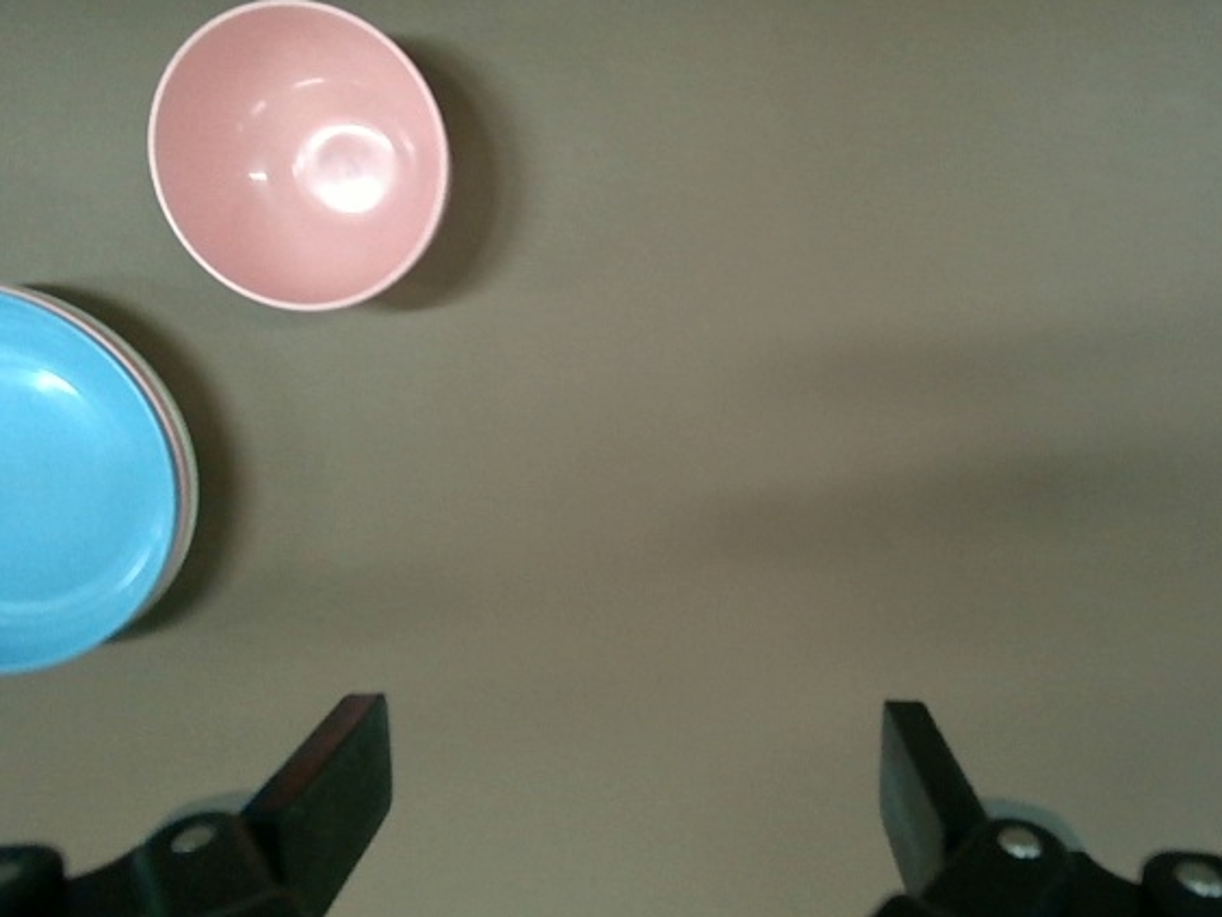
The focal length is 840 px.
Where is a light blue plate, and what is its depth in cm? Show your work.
Location: (89, 471)
Edges: (89, 337), (89, 647)
Size in the image = 647 - 337 = 310 px
Real size ≈ 16.3 cm
Distance = focal length · real size / size in the image = 840 · 16.3 / 310 = 44.2 cm
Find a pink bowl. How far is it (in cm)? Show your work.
Location: (295, 124)
Edges: (299, 1), (299, 308)
Size in the image = 308 - 1 = 307 px
Real size ≈ 13.7 cm
Distance = focal length · real size / size in the image = 840 · 13.7 / 307 = 37.5 cm
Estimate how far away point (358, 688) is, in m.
0.485
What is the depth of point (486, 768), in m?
0.493
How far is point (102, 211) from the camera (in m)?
0.437
